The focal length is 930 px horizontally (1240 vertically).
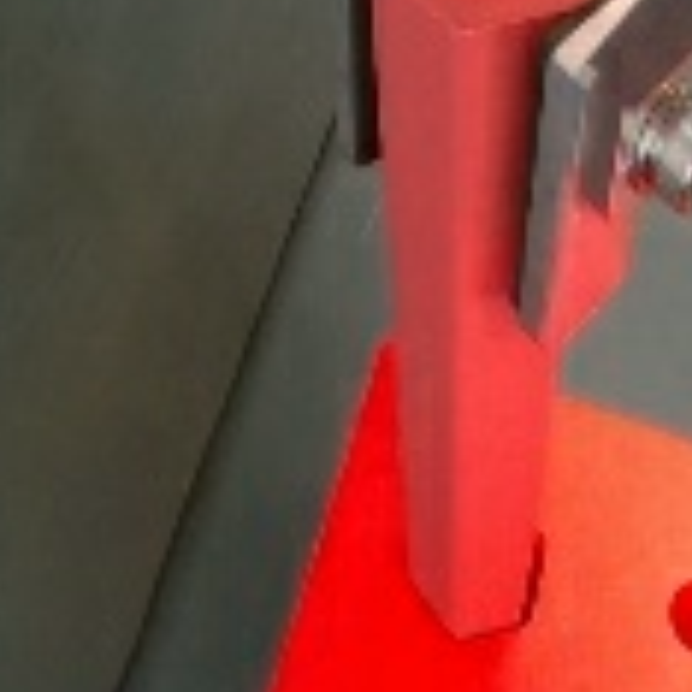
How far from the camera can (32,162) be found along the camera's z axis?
0.278 m

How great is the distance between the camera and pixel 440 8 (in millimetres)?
112

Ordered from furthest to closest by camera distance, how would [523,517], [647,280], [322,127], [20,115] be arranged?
[322,127], [647,280], [20,115], [523,517]

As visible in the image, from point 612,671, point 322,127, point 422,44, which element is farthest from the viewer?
point 322,127

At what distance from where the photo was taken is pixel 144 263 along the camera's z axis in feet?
0.981

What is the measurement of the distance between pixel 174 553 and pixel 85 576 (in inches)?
1.30

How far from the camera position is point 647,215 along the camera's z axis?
34.9 centimetres

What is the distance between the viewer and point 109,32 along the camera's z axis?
30.2cm

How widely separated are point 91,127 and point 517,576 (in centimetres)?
17.0

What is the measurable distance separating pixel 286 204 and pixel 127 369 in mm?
85

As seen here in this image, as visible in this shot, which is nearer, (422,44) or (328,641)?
(422,44)

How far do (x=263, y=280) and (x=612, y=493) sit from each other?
0.464ft

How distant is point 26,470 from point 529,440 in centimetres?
15.3

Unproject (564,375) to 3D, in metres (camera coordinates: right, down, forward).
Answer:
(0.077, 0.008, 0.320)

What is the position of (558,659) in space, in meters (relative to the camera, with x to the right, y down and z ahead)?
(0.053, 0.058, 0.224)

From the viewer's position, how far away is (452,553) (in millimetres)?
194

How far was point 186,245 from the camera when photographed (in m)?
0.311

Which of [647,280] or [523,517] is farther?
[647,280]

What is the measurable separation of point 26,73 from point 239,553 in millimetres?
125

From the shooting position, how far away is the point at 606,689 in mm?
220

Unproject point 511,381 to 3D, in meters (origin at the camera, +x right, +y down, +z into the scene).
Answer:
(0.029, 0.005, 0.162)

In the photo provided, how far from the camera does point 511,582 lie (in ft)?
0.683

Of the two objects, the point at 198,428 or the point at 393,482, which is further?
the point at 198,428
